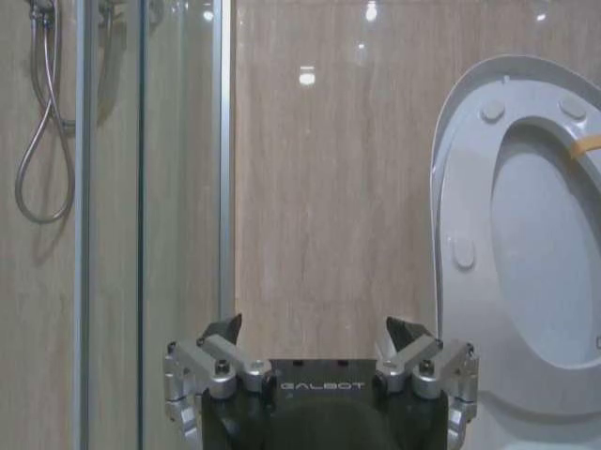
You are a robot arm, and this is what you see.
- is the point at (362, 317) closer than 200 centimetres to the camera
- yes
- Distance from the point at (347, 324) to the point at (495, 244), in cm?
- ~38.5 centimetres
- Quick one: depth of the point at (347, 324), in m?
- ~0.801 metres
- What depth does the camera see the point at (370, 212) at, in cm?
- ~81.1 centimetres
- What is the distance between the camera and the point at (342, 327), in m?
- ~0.801 metres
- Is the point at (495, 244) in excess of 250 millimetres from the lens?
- yes
